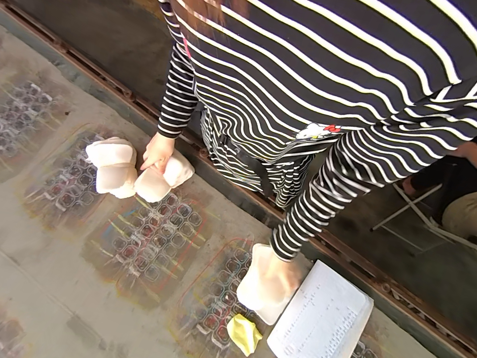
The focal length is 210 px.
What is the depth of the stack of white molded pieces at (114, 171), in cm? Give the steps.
Edge pixels: (116, 136), (116, 197)
True size ~ 17.6 cm
Size in the image = 197 - 136 = 61 px
Depth = focal length * true size / size in the image = 210 * 17.6 / 61 = 60.6 cm
